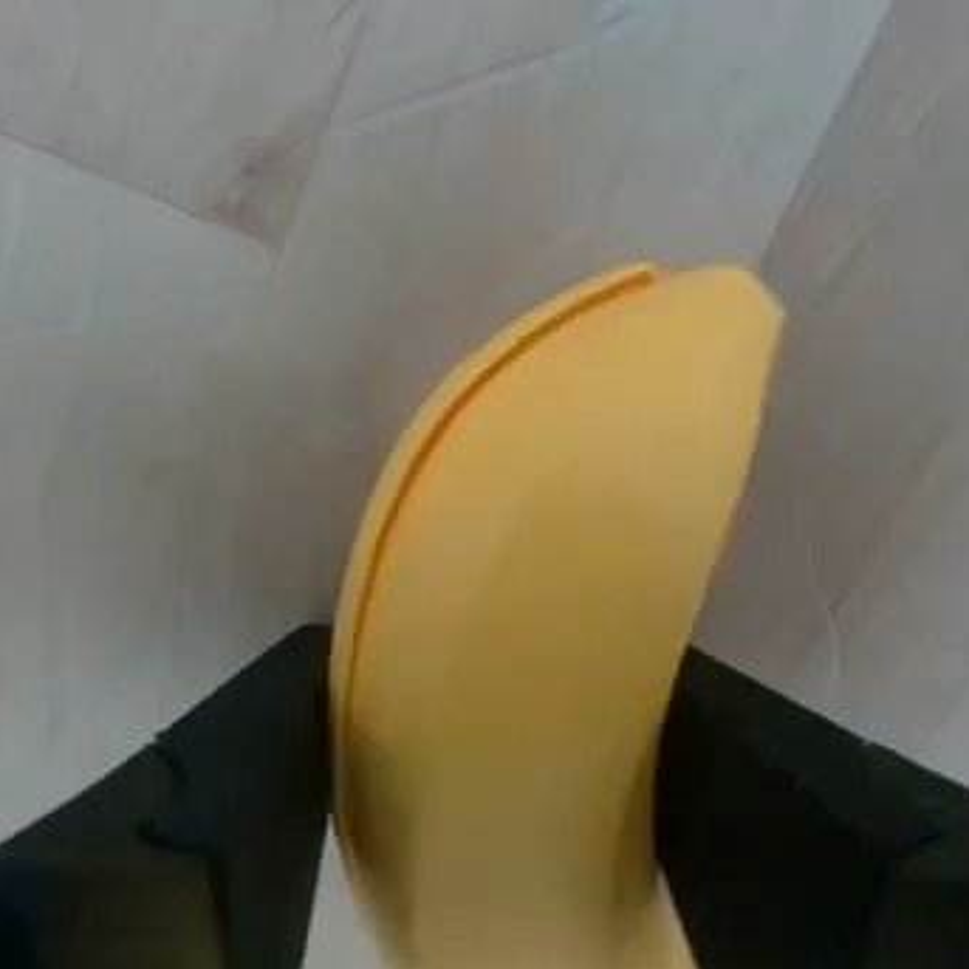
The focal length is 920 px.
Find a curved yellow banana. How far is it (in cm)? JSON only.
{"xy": [557, 490], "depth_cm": 7.0}
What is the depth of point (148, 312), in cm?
9.2
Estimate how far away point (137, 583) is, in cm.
10.1
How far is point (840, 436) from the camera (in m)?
0.096
